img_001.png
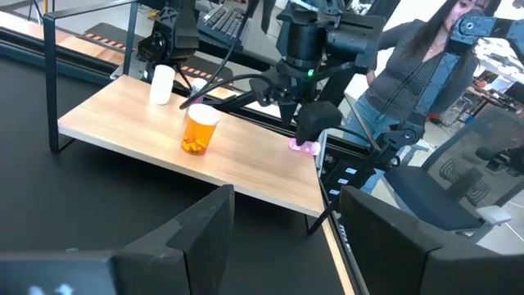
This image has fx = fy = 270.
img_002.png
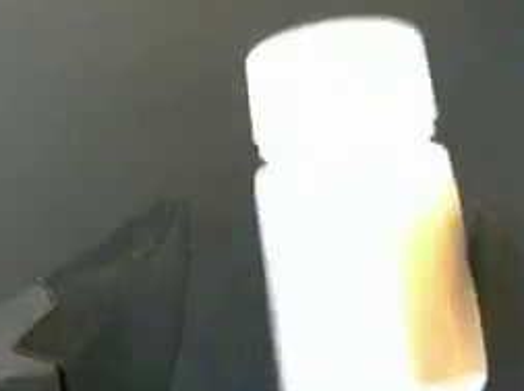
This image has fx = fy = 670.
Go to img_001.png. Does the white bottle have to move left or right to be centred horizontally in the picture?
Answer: Right
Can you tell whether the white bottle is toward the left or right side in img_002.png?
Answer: Right
